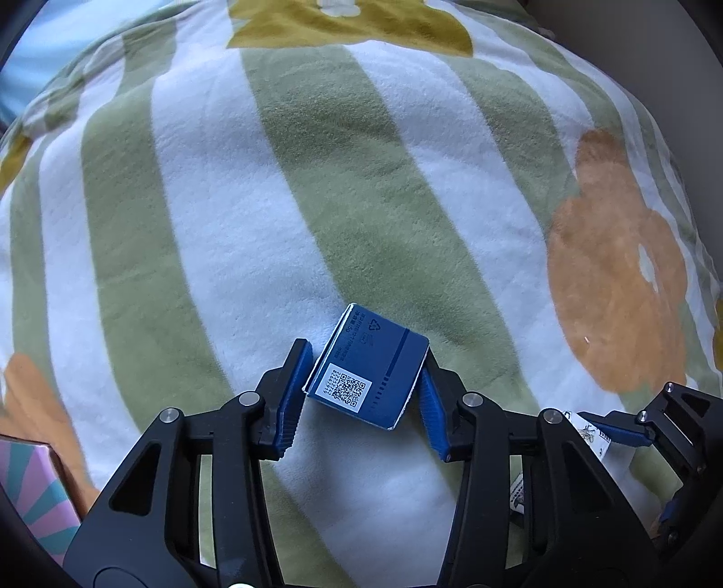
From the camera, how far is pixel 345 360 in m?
0.10

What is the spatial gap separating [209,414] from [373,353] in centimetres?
6.2

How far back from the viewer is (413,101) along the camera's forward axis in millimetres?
143

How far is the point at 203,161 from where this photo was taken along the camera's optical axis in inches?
4.98

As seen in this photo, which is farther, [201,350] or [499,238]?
[499,238]

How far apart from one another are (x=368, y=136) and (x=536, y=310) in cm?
13.9

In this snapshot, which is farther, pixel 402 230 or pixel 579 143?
pixel 579 143

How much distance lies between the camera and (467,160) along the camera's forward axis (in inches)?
5.83

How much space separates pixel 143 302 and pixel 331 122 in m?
0.14

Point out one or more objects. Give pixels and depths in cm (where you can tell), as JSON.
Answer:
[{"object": "small blue carton", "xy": [367, 369], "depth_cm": 9.8}, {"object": "pastel striped box", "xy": [32, 489]}, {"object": "blanket", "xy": [227, 226], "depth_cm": 12.6}]

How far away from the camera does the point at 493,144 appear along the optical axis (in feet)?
0.49

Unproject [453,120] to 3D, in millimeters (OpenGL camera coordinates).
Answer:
(57, 97, -146)

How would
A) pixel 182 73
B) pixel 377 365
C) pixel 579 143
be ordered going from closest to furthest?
1. pixel 377 365
2. pixel 182 73
3. pixel 579 143

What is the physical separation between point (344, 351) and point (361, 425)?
44mm

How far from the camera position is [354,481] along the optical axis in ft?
0.34

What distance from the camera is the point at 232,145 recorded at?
0.13 meters

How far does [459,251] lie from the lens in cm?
13.9

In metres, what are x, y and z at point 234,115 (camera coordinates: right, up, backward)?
(-0.072, 0.092, -0.128)
